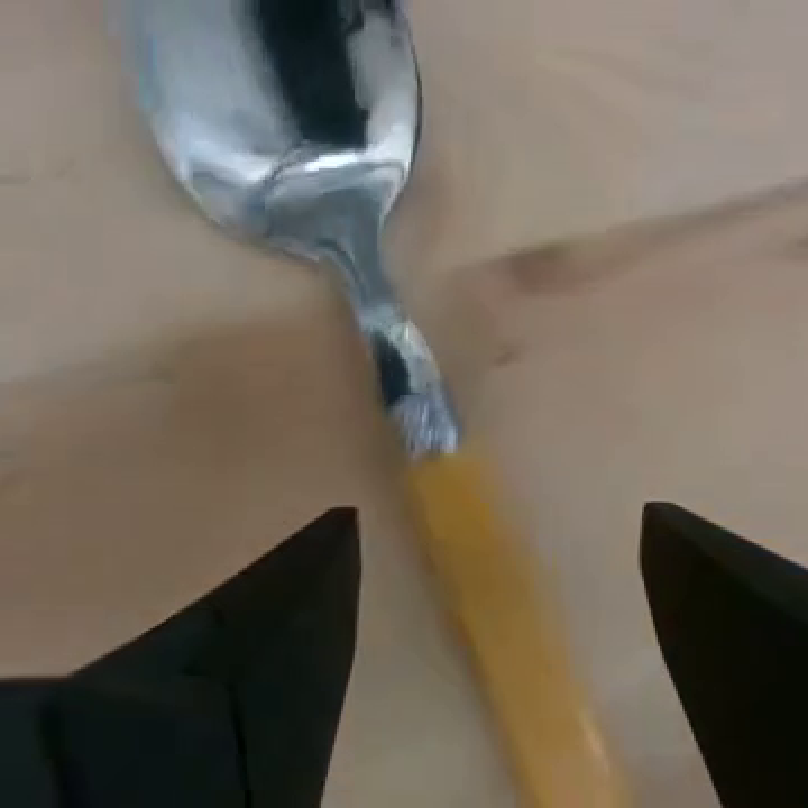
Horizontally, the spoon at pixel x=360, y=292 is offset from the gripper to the left.
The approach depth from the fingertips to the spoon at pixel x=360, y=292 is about 0.025 meters.
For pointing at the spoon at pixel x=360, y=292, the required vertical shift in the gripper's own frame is up.
